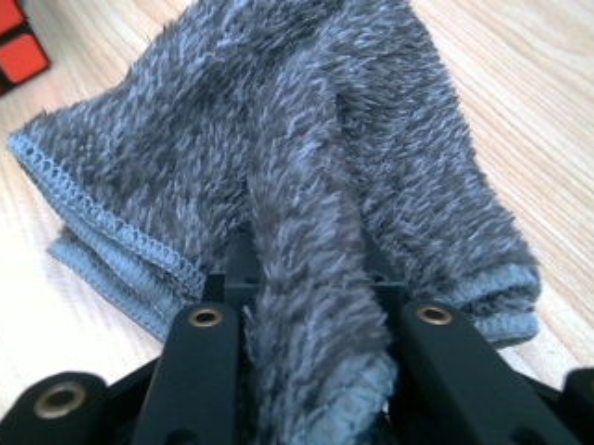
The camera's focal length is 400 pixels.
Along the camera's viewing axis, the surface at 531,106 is 17 cm out.
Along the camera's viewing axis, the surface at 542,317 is 13 cm out.
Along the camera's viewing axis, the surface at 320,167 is 8 cm out.
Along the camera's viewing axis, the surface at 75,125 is 8 cm out.
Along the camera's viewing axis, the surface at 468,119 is 16 cm out.
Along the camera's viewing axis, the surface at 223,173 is 9 cm out.
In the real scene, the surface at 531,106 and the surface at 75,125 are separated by 16 cm, point to point.
